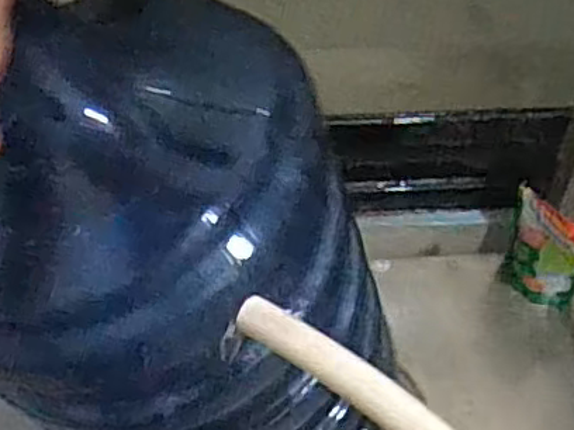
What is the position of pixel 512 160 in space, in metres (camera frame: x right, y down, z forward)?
(0.262, -0.063, 0.948)

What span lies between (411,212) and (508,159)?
127 mm

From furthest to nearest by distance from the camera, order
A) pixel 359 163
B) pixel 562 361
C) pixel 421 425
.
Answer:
1. pixel 359 163
2. pixel 562 361
3. pixel 421 425

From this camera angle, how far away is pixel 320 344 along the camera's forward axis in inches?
13.88

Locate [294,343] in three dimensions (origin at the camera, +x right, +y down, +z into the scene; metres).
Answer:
(0.003, 0.057, 0.355)

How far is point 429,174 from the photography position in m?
0.95

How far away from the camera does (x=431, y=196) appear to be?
0.96 meters

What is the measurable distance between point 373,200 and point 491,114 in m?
0.16

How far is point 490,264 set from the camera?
0.89m

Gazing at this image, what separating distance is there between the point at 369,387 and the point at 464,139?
2.118 feet

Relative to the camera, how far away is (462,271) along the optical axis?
2.880ft

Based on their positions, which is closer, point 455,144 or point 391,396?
point 391,396

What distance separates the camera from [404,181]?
94.4 cm

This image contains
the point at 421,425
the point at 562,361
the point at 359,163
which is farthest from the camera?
the point at 359,163

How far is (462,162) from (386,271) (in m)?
0.17

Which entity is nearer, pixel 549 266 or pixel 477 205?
pixel 549 266

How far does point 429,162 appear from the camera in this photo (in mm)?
940

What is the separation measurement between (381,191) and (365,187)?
2.2 cm

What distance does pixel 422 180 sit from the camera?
0.95 m

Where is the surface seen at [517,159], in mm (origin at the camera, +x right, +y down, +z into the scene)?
(268, -65, 951)

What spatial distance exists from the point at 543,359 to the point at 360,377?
0.56m

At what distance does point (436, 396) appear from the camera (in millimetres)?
772
